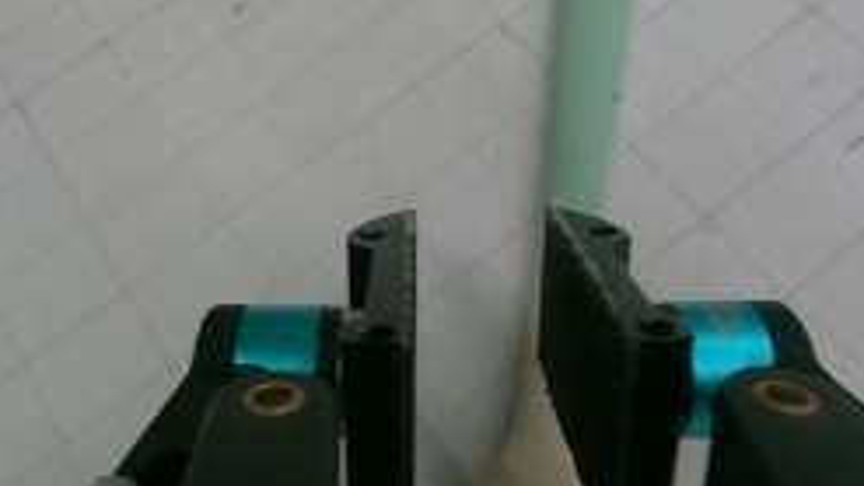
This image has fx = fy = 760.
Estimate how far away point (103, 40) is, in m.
0.177
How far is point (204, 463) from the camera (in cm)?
6.2
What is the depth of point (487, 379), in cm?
13.3
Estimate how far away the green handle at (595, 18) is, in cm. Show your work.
Real span ≈ 1.4 cm
Edges: (557, 15), (627, 22)
Apparent span = √((627 - 557)² + (22 - 15)²) = 70 px
Depth = focal length · real span / apparent span = 760 · 1.4 / 70 = 15.2 cm
